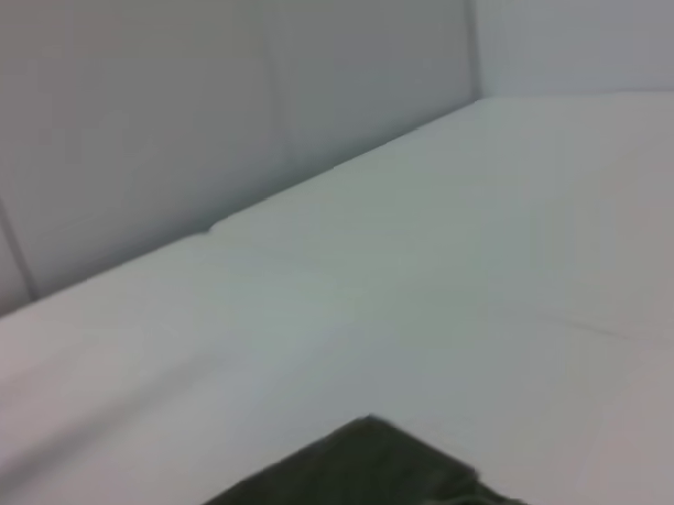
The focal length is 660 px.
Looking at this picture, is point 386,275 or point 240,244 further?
point 240,244

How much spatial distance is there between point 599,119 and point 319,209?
1.323ft

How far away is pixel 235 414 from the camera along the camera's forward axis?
0.46 m

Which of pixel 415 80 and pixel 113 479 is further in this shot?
pixel 415 80

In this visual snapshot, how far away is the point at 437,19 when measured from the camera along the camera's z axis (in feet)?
3.65

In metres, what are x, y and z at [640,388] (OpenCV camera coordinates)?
(0.171, 0.077, 0.378)

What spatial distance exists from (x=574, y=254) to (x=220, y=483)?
0.34m

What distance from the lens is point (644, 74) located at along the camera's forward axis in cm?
96.4

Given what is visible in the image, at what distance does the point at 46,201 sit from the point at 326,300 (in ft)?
1.35

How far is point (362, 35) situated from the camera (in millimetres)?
1036

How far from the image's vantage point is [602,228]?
0.59 m

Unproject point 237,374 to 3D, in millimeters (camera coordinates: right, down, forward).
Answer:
(-76, 93, 508)

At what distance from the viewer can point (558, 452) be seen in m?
0.35

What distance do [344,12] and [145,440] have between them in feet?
2.45

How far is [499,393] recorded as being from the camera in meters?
0.41

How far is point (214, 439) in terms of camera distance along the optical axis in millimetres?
438

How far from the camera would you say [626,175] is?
0.69 m

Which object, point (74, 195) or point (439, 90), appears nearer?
point (74, 195)

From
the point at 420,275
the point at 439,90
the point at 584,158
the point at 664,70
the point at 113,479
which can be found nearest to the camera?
the point at 113,479

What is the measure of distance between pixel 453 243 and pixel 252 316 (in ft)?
0.66

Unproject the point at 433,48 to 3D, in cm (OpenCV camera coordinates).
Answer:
(16.1, -34.1, 112.2)

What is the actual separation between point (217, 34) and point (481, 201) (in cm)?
43.0

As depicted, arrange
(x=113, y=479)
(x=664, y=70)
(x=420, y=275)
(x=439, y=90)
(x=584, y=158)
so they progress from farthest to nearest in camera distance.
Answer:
(x=439, y=90) > (x=664, y=70) > (x=584, y=158) > (x=420, y=275) > (x=113, y=479)
